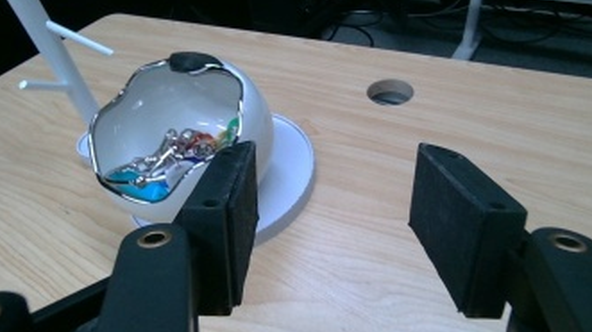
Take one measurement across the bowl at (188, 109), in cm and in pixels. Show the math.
True size ≈ 13.2 cm
Edge pixels: (96, 172), (261, 96)
Apparent size = √((261 − 96)² + (172 − 96)²) = 182 px
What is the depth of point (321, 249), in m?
0.292
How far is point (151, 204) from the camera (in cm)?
25.1
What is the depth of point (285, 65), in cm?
49.0
